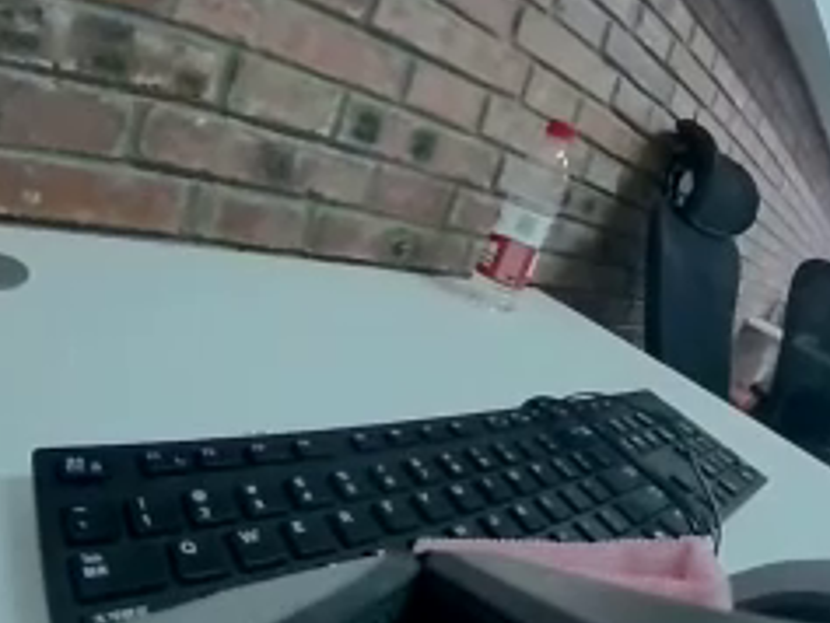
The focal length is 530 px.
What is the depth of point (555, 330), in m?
0.614
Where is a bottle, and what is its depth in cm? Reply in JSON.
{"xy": [537, 190], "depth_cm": 55.9}
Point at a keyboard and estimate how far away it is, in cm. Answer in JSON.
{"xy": [148, 526], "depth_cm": 14.5}
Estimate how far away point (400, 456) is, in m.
0.231
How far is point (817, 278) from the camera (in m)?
1.030
